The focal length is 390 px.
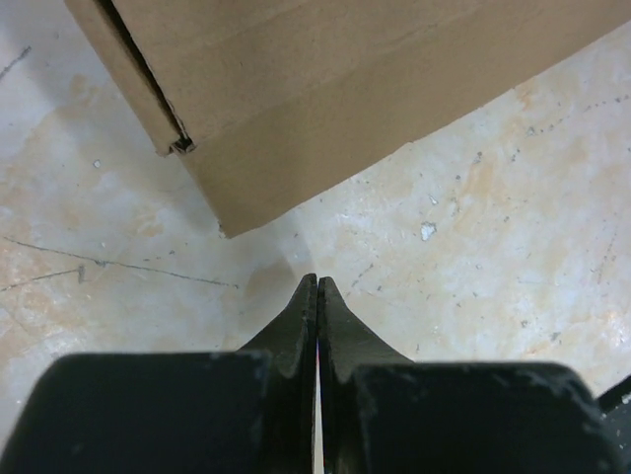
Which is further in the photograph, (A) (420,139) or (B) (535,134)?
(B) (535,134)

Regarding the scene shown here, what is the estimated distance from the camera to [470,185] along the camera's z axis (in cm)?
18.7

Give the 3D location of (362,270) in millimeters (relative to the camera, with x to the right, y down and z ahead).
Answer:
(19, 15, 176)

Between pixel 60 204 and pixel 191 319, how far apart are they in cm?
6.3

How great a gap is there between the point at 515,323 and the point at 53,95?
23.7 cm

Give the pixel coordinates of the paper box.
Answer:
[325,89]

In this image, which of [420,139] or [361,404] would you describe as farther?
[420,139]

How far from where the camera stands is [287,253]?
163 millimetres

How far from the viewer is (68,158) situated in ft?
0.428

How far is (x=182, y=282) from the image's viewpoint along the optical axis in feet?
0.496

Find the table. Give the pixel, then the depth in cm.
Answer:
(473,257), 19.6 cm

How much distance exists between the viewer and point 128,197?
13.9cm

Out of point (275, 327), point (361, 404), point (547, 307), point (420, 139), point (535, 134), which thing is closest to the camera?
point (361, 404)

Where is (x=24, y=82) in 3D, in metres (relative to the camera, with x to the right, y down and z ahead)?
(-0.095, -0.050, 0.123)

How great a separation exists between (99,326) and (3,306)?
31 mm

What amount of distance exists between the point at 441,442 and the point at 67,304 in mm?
150

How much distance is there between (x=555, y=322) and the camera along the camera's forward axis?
8.90 inches

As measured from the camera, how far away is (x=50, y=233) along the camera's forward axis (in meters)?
0.133

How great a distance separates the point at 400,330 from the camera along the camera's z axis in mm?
190
